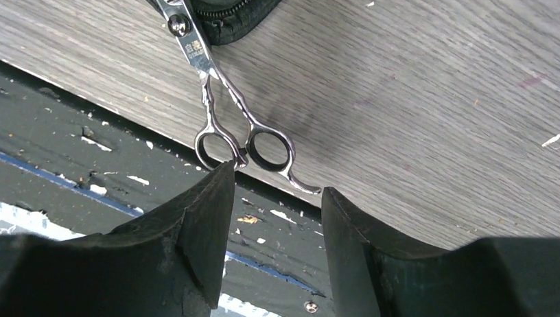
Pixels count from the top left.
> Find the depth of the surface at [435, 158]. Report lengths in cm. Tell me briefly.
15.5 cm.
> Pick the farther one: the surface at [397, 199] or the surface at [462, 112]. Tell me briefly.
The surface at [397, 199] is further away.
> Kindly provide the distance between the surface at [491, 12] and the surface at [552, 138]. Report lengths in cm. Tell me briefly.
That's roughly 7.2 cm.
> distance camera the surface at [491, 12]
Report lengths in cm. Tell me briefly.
11.8 cm, roughly.
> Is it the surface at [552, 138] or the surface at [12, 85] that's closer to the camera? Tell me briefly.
Looks like the surface at [552, 138].
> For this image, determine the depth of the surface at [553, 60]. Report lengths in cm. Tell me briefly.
Approximately 12.5 cm.
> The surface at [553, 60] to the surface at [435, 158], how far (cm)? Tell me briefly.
6.2 cm
